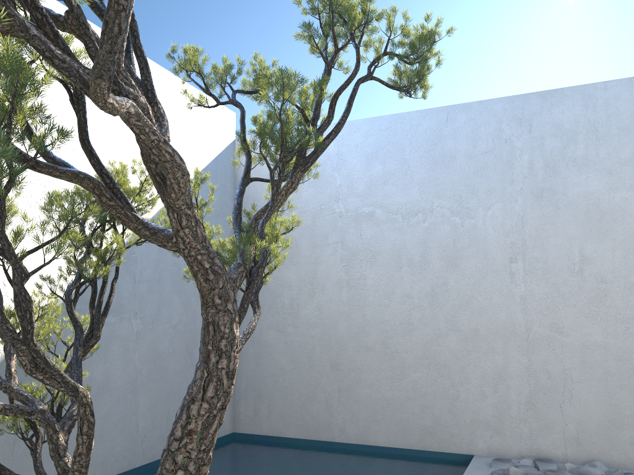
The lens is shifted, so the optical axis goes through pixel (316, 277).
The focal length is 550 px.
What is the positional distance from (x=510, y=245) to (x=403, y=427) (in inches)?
65.3

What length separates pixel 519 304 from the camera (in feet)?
13.5

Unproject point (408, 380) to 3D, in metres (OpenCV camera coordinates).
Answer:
(0.73, 0.83, 4.41)

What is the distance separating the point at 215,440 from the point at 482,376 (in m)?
2.95

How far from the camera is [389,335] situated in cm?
449

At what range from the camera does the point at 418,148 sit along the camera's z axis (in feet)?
14.7

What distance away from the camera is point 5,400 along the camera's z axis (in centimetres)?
297

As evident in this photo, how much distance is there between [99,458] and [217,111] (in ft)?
10.0

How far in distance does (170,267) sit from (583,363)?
314 cm

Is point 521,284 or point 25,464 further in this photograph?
point 521,284

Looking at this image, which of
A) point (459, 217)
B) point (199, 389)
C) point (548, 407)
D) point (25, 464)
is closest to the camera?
point (199, 389)

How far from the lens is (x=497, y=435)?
411 cm

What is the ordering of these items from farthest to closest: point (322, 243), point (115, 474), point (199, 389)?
point (322, 243) → point (115, 474) → point (199, 389)

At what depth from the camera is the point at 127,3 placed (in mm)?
953

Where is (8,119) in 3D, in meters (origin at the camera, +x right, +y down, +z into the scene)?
(-0.77, -0.40, 1.38)

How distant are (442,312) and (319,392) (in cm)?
126

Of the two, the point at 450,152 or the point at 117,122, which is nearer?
the point at 117,122

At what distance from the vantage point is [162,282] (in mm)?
4181

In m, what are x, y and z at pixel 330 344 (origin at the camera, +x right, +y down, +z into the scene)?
(0.11, 0.57, 4.69)

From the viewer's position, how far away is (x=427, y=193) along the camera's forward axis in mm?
4438

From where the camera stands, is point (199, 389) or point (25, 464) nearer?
point (199, 389)

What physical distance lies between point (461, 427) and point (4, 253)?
141 inches

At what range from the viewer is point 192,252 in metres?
1.80
